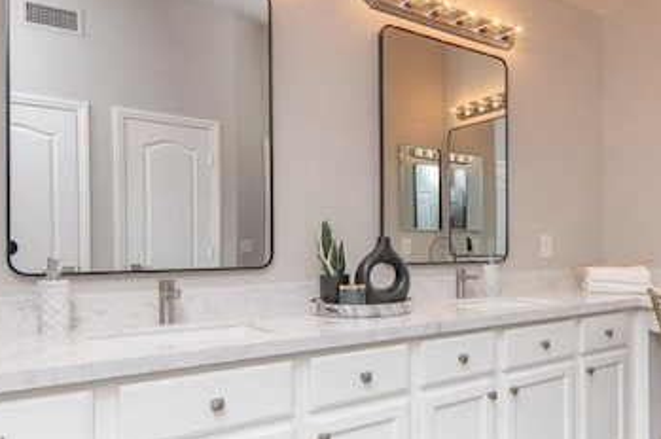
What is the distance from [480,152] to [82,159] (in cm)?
169

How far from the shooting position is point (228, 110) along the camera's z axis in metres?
2.14

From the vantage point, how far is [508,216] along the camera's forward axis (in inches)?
110

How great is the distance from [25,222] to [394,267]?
1.15m

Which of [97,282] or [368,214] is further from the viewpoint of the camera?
[368,214]

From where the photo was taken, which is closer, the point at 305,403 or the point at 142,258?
the point at 305,403

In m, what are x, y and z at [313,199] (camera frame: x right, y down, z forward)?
(-0.05, -0.07, 2.30)

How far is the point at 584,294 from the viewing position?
8.70 feet

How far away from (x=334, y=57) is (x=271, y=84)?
1.02 ft

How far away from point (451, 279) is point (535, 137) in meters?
0.95

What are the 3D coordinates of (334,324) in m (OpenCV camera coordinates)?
(0.02, 0.34, 1.83)

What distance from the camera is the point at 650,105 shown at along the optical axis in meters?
2.96

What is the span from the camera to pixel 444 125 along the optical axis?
2.64m

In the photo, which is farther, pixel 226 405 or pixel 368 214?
pixel 368 214

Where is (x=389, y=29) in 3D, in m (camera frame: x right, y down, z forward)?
(0.27, -0.82, 2.50)

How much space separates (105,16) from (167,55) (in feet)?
0.67

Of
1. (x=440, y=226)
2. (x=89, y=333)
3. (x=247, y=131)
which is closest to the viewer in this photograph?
(x=89, y=333)

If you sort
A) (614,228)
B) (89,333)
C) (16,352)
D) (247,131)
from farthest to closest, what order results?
(614,228), (247,131), (89,333), (16,352)

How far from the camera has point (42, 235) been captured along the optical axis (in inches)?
72.8

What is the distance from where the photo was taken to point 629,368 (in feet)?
7.84

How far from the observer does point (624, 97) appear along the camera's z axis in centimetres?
310

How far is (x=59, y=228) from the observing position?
1.87 metres

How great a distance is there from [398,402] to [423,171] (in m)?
1.13
